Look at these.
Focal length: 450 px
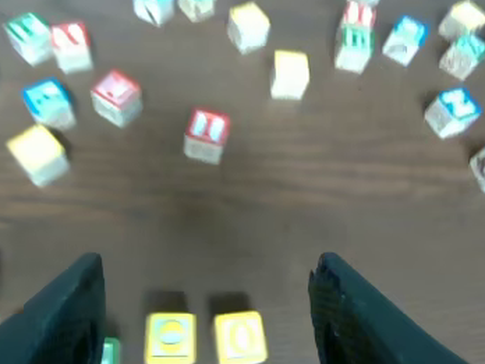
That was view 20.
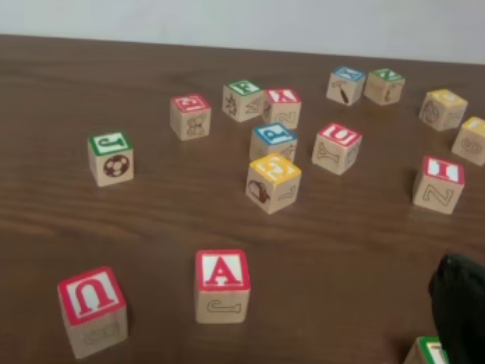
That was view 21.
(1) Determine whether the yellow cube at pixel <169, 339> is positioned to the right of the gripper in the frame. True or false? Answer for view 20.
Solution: false
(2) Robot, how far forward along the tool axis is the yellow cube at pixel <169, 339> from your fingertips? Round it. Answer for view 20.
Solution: 0.12 m
